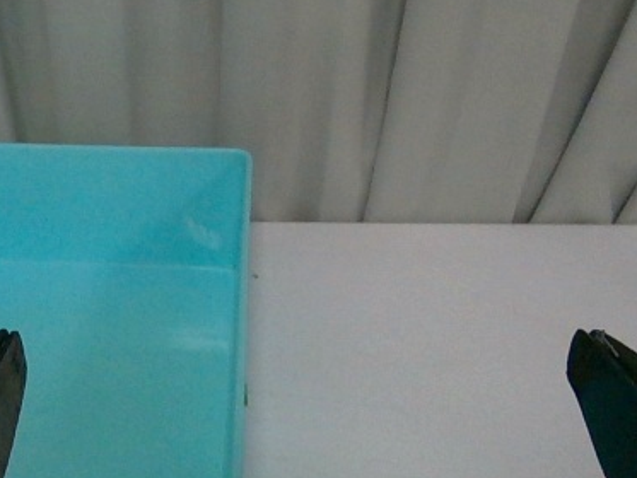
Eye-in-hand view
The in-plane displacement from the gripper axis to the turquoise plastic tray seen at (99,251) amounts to 10.6 centimetres left and 23.4 centimetres down.
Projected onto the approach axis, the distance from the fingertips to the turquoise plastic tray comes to 35.7 centimetres.
